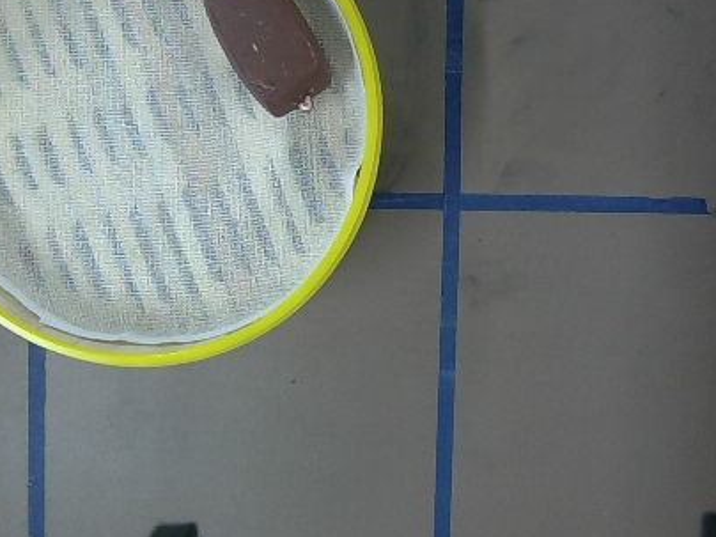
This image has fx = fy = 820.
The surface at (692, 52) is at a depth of 47.4 centimetres.
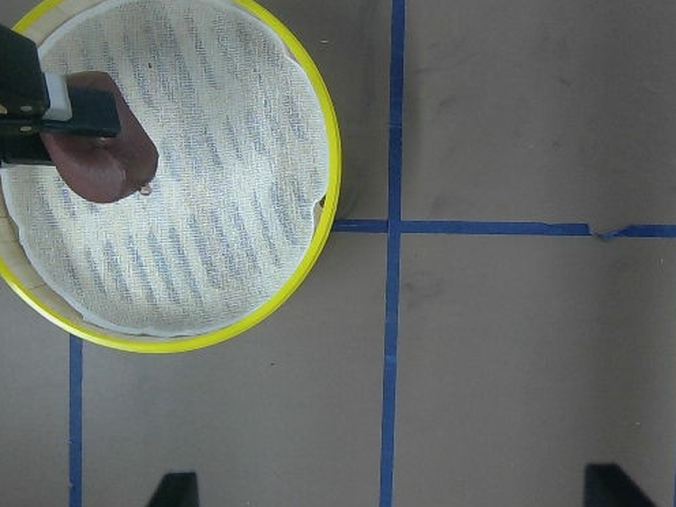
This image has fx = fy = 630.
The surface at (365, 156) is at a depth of 48.5 centimetres.
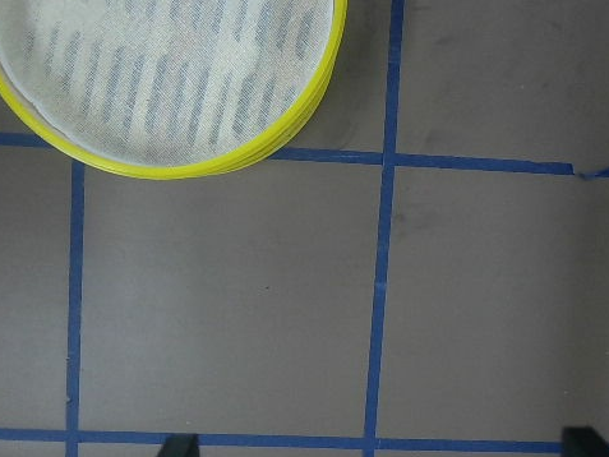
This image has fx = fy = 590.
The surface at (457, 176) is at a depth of 47.5 centimetres.
